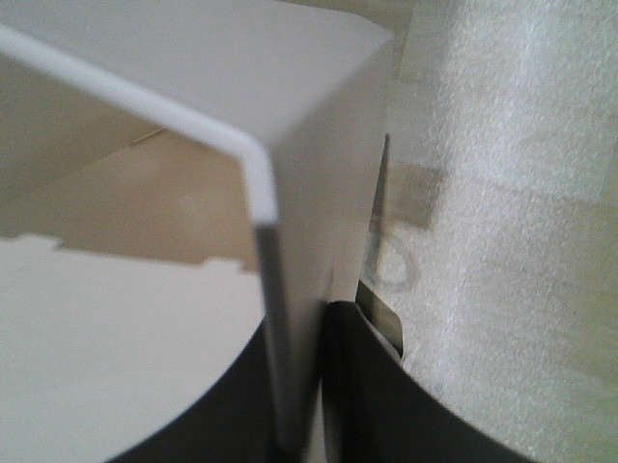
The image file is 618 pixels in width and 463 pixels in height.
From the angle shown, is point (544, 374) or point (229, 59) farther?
point (544, 374)

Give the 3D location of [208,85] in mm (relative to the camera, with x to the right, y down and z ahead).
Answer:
(-17, -21, 76)

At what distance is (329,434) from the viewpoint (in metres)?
0.086

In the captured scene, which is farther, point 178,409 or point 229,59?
point 178,409

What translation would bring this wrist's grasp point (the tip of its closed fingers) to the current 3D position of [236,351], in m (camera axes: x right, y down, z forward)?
(-0.042, 0.045, 0.141)

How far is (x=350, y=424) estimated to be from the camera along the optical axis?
2.62 inches

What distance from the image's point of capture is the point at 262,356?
0.087 metres

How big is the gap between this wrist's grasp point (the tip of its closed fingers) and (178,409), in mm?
156

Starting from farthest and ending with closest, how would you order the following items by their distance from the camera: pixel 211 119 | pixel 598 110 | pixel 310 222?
1. pixel 598 110
2. pixel 310 222
3. pixel 211 119

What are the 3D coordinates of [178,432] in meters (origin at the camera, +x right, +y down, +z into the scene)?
(-0.018, 0.029, 0.063)

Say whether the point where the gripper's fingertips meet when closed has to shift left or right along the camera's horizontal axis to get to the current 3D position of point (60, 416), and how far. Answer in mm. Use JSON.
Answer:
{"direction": "left", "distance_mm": 123}

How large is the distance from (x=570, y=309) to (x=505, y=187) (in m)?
0.190

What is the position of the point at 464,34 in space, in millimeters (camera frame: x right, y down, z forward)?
(207, -246, 660)

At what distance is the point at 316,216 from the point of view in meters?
0.099

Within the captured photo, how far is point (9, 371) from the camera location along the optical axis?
0.850ft

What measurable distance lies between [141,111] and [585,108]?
701 millimetres

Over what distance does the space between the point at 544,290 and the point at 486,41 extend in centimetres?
35.3

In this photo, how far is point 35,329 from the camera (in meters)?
0.262

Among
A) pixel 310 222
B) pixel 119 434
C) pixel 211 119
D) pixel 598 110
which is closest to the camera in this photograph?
pixel 211 119

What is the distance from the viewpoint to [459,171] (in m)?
0.685

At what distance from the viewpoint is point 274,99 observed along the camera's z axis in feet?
0.260

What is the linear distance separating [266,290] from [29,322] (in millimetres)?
246

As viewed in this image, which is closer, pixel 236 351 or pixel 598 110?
pixel 236 351

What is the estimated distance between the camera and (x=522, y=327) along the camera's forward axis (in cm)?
68.7

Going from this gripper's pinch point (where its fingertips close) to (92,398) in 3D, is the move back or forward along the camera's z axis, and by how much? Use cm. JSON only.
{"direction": "forward", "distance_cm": 12.0}

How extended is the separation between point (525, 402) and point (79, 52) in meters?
0.746

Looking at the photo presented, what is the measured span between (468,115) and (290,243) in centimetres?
65.5
